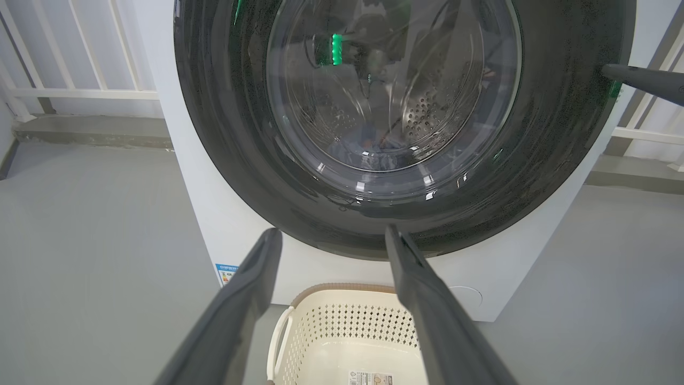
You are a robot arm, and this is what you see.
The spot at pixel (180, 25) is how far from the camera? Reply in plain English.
It's 0.240 m away.
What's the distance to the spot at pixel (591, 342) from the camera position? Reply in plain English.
Maybe 0.494 m.
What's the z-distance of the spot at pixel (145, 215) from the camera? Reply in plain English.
Maybe 0.792 m.
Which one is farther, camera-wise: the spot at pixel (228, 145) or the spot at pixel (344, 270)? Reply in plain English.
It's the spot at pixel (344, 270).
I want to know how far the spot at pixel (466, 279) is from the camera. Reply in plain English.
Depth: 0.453 m.
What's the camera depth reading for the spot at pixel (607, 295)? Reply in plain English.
0.588 m or so.
